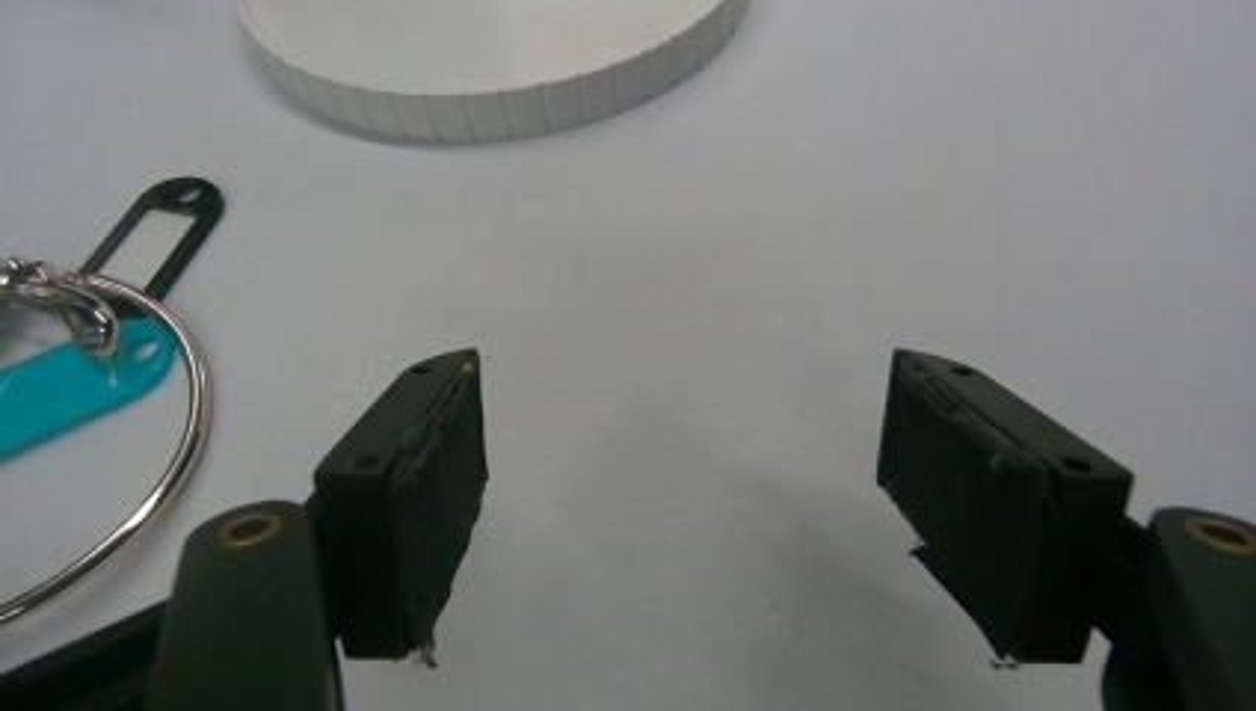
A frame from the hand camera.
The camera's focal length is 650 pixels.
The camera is twelve centimetres above the tabletop.
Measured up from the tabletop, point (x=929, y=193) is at zero centimetres.
